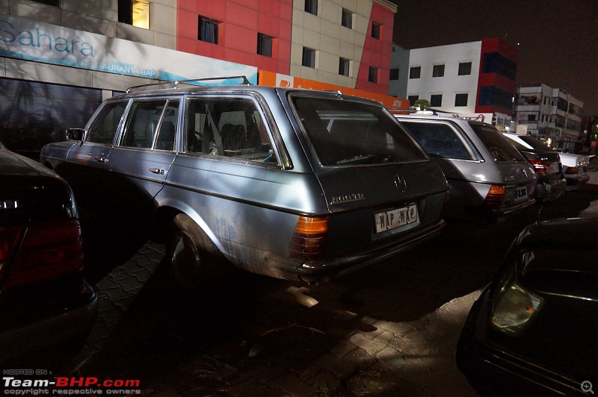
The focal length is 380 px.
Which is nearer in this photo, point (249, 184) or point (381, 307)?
point (249, 184)

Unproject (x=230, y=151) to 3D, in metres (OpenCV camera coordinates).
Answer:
(-0.55, -0.38, 3.04)

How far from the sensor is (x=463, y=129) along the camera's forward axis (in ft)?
17.1

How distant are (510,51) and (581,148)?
4327 centimetres

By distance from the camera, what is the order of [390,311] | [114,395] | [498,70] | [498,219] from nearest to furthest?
1. [114,395]
2. [390,311]
3. [498,219]
4. [498,70]

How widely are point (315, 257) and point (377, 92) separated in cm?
2660

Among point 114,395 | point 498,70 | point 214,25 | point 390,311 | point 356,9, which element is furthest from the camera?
point 498,70

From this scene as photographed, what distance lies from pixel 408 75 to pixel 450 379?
157ft

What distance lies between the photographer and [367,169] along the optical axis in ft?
9.13

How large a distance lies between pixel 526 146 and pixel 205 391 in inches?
363

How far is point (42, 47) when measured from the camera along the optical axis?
12422mm

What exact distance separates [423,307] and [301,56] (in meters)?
20.7

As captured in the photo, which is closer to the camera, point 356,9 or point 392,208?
point 392,208

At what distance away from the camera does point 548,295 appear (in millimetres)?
1599

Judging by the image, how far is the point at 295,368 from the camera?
95.1 inches

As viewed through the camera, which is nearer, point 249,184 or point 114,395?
point 114,395

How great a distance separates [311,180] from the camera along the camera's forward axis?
7.89 feet

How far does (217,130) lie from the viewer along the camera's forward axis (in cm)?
330

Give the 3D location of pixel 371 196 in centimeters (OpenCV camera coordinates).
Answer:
(51, -1, 266)

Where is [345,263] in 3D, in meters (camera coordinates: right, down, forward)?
(0.31, 0.43, 2.50)

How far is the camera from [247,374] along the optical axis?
2.34 meters

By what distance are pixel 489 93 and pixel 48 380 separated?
45762mm

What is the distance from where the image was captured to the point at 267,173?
2.58 m
